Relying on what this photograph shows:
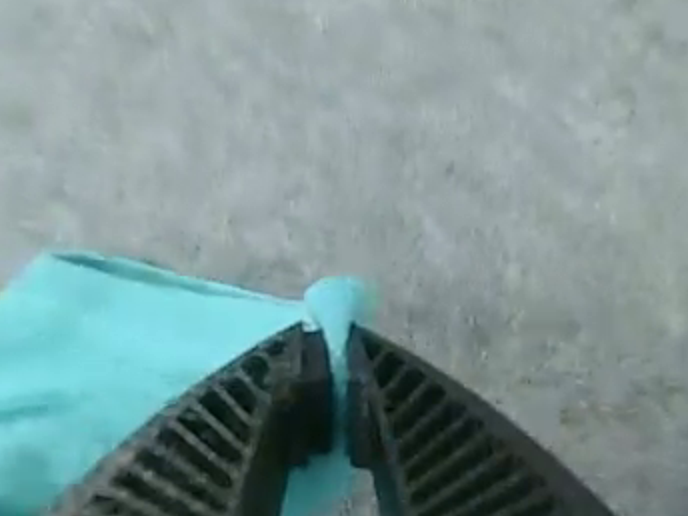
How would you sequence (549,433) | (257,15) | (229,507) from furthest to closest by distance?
(257,15) > (549,433) > (229,507)

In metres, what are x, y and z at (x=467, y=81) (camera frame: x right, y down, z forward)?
(0.031, -0.045, 0.228)

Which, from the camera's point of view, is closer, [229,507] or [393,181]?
[229,507]

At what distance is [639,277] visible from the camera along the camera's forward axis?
0.703ft

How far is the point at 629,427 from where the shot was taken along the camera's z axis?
20.4 centimetres

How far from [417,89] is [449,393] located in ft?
0.415

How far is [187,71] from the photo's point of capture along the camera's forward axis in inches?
8.93

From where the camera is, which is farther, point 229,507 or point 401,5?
point 401,5

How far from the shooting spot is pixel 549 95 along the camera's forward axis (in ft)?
0.747

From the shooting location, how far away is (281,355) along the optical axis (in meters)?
0.130

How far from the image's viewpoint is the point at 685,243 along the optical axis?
21.7cm

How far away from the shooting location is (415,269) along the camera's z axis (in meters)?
0.213

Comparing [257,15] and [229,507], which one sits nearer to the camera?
[229,507]

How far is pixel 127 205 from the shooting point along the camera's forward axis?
8.50 inches

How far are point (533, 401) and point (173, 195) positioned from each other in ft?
0.317

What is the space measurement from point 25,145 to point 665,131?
15.7 cm

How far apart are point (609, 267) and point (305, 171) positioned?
0.251 ft

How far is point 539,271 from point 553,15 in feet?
0.231

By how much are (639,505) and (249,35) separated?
145mm

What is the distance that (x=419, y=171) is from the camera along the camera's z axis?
221 millimetres

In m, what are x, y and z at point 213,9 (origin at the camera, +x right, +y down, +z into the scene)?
(-0.033, -0.063, 0.232)

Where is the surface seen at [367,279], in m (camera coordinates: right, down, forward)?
(0.005, 0.005, 0.213)

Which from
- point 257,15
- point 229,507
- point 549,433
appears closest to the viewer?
point 229,507
